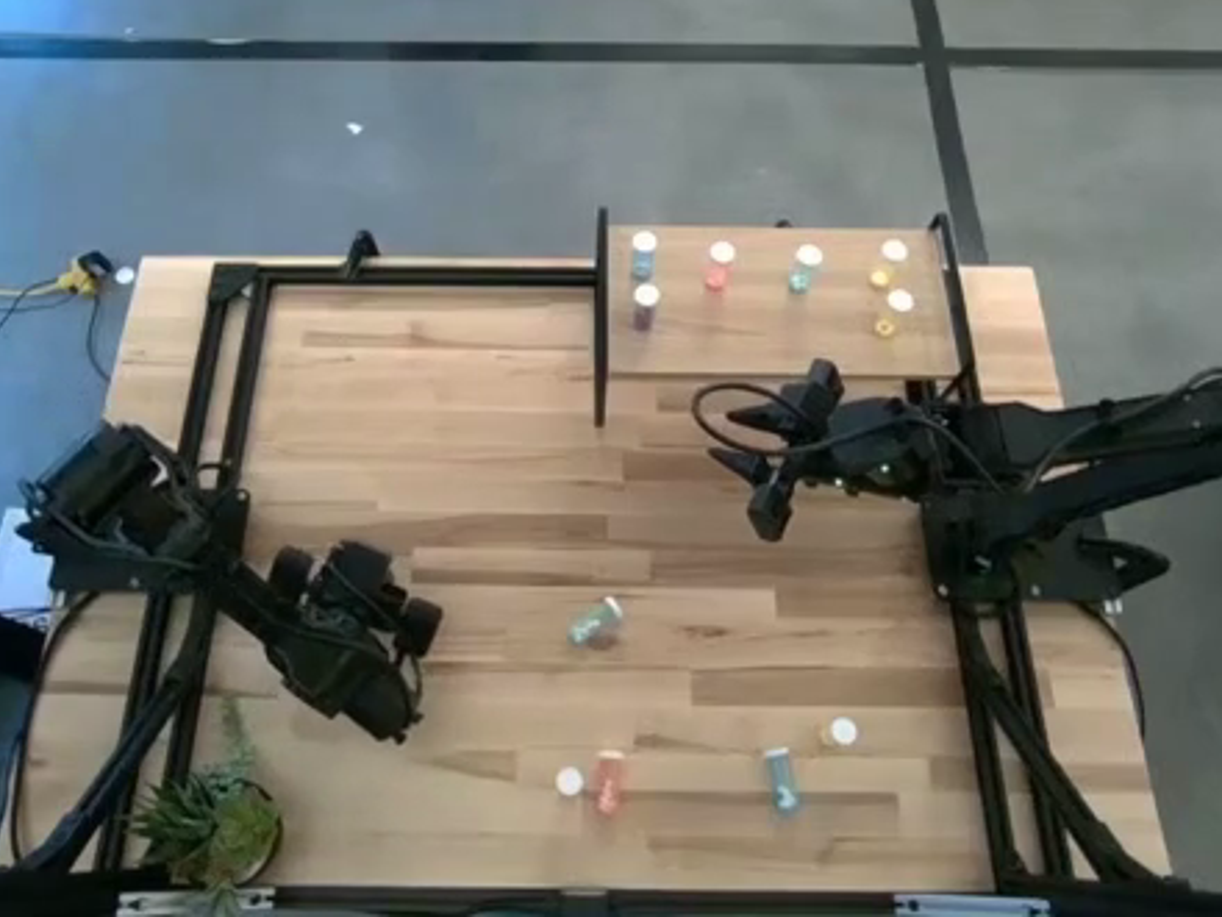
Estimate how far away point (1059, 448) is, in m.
0.721
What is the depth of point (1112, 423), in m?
0.716
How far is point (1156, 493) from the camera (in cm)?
81.3
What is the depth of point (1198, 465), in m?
0.776
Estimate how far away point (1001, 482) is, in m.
0.726
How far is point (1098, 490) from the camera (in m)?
0.843
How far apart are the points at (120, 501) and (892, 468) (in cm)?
60.1
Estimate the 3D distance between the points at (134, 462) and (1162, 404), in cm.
80.7
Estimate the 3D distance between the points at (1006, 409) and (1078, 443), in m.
0.060
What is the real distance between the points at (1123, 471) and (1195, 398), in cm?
14.2
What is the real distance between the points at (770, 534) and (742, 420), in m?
0.136
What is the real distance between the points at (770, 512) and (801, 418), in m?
0.089
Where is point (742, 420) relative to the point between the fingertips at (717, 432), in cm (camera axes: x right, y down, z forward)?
2.6, -1.1, 0.1
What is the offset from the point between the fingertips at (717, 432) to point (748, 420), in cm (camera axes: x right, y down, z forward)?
3.0, -1.1, -0.2
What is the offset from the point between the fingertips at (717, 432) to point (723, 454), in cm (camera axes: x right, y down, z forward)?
0.0, 2.1, -2.9
